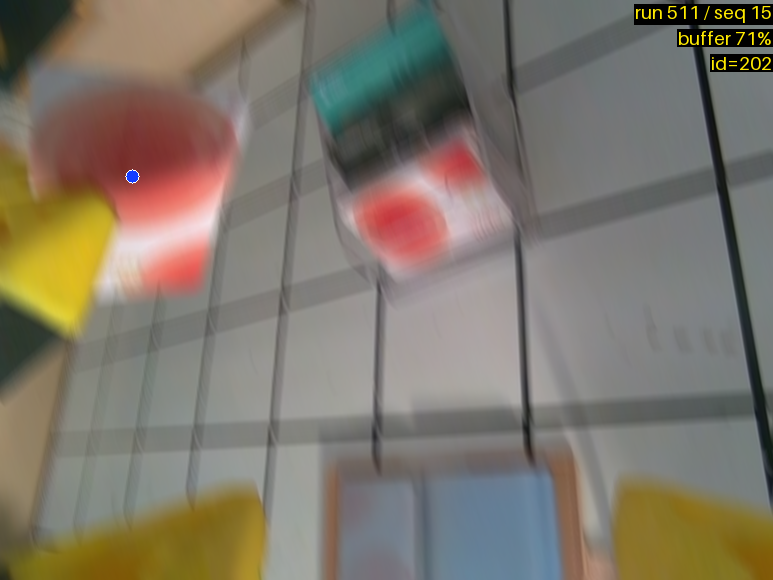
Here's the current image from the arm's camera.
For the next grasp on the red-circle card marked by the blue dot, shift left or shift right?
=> left
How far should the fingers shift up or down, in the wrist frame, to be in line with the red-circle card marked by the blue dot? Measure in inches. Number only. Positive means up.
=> 1.7
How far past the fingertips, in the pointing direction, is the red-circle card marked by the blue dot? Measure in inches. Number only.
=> 3.4
